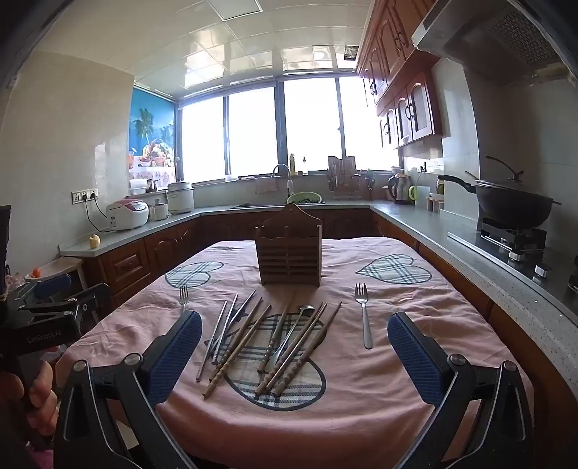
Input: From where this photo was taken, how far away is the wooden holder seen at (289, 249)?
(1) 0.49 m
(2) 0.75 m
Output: (1)
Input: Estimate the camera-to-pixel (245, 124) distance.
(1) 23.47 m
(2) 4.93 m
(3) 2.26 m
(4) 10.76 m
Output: (3)
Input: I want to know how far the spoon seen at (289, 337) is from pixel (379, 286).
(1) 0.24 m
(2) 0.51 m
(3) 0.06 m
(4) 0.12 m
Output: (1)
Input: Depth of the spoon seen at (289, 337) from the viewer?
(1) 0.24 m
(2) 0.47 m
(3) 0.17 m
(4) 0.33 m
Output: (4)
